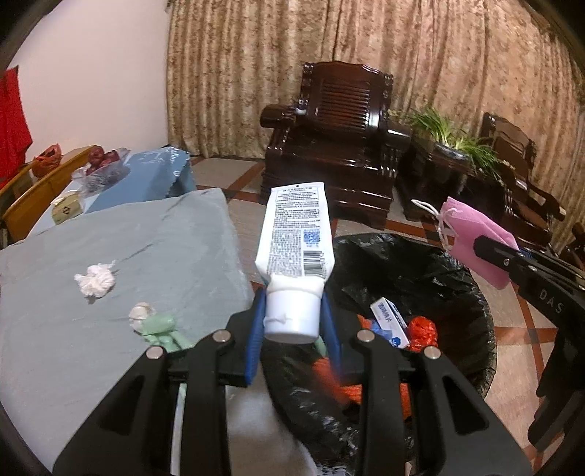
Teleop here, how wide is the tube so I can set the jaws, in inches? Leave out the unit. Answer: 2
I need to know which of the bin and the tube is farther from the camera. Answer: bin
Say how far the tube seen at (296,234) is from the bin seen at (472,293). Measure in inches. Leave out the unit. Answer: 12
